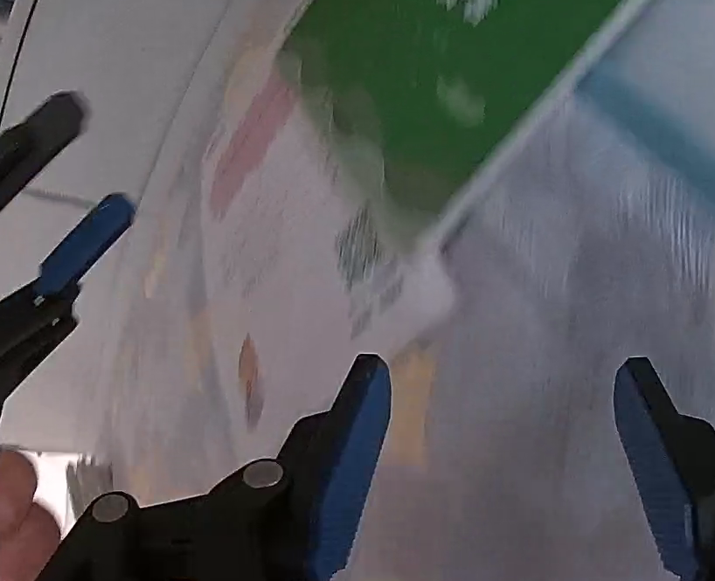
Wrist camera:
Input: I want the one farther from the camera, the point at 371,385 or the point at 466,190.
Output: I think the point at 466,190.
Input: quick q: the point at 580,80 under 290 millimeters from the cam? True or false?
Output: true
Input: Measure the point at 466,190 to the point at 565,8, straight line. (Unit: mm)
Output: approx 64 millimeters
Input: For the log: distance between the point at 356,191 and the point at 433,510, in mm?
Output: Around 115 millimeters.
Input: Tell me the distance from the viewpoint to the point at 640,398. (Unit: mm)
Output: Estimated at 90 millimeters.
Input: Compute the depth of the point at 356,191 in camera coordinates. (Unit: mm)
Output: About 201 millimeters from the camera.
